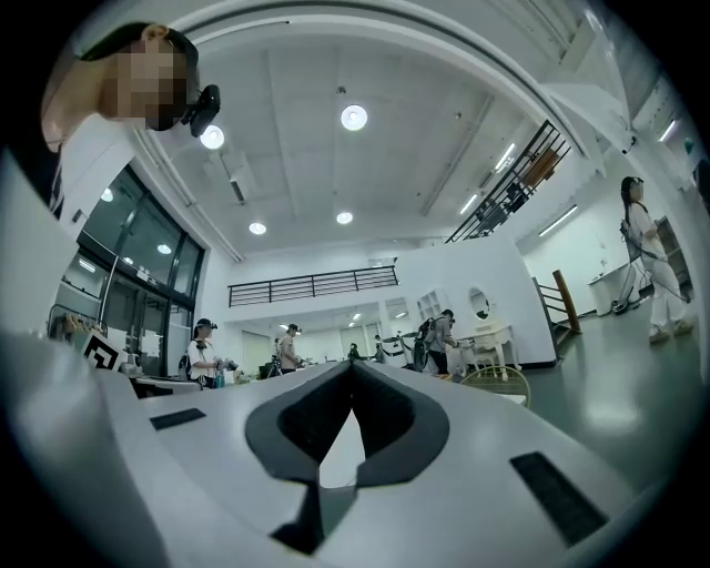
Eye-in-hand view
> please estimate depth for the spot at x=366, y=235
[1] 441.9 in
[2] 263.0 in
[2] 263.0 in
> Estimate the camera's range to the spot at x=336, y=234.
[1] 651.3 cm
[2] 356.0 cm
[1] 651.3 cm
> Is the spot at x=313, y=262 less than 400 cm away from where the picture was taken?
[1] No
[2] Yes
[1] No
